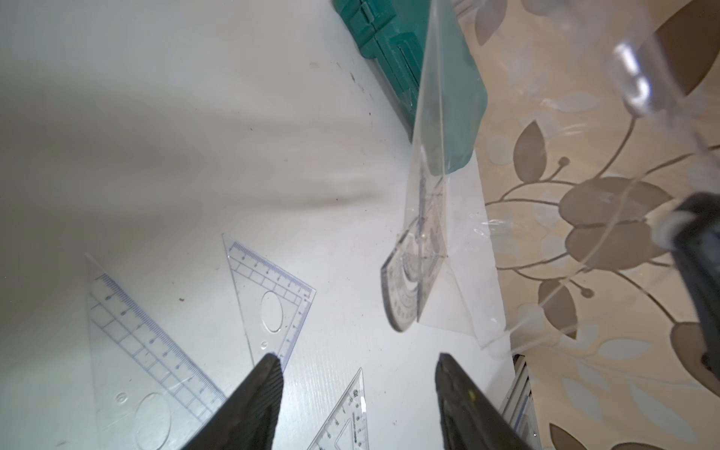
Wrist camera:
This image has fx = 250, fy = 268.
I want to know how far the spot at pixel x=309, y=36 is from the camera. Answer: About 23.9 cm.
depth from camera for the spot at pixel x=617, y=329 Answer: About 44.4 cm.
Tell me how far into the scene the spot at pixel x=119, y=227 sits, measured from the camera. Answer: About 13.3 cm.
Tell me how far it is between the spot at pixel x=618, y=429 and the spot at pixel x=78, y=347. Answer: About 75.8 cm.
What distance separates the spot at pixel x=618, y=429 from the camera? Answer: About 45.7 cm.
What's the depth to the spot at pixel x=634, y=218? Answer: About 41.6 cm.
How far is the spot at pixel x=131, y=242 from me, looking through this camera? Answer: About 13.6 cm.
